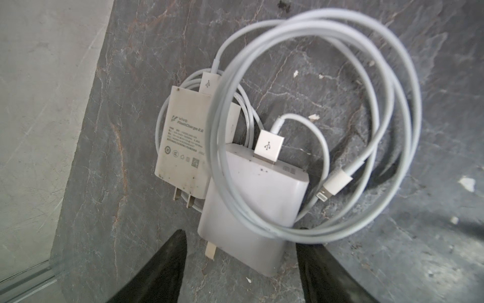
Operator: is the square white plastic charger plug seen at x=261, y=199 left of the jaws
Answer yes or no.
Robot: No
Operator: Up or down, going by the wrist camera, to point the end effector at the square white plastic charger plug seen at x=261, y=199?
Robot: Up
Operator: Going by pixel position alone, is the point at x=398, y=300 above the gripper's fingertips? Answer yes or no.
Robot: No
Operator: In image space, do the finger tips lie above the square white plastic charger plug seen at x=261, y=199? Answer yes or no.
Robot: No
